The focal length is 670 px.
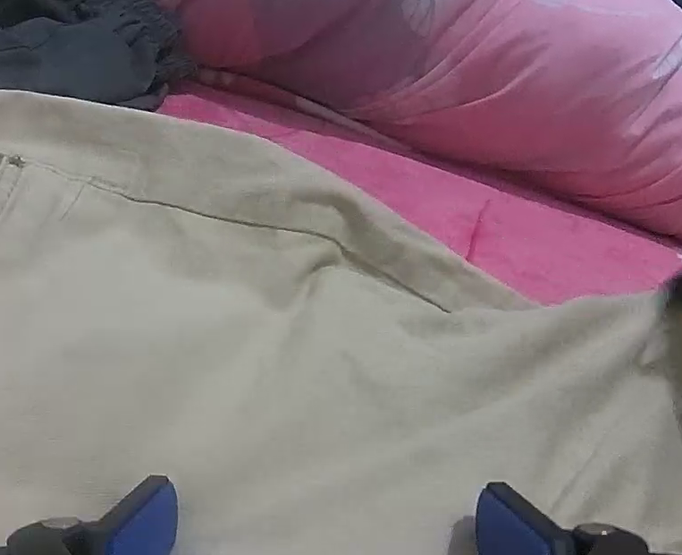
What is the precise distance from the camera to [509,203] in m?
0.460

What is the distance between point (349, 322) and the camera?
0.215 meters

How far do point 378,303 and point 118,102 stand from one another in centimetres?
22.4

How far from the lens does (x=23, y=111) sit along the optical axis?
0.232 m

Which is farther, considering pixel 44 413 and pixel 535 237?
pixel 535 237

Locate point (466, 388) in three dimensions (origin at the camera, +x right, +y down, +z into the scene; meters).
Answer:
(0.038, 0.033, 0.198)

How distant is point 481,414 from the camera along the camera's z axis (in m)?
0.189

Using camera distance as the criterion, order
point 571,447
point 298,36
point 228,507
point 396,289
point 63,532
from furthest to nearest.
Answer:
point 298,36 → point 396,289 → point 571,447 → point 228,507 → point 63,532

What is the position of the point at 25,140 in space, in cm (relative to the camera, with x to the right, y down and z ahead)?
(-11.7, -5.4, 22.8)

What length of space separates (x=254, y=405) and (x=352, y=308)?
0.197 feet

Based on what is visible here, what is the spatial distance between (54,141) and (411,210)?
214mm

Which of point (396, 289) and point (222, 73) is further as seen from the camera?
point (222, 73)

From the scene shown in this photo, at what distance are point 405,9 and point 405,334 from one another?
0.290 m

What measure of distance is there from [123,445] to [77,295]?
60 millimetres

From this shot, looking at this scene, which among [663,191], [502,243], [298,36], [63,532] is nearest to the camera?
[63,532]

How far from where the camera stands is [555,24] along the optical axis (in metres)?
0.439

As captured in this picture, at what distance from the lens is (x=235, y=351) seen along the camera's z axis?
0.189 m

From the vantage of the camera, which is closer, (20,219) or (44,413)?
(44,413)

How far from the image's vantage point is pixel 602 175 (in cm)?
49.8

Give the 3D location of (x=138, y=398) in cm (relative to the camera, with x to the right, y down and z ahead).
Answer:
(-5.2, 3.0, 16.2)

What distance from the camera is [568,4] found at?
0.443 metres

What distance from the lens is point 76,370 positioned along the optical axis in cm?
16.2

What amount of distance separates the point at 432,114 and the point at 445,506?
0.360 m
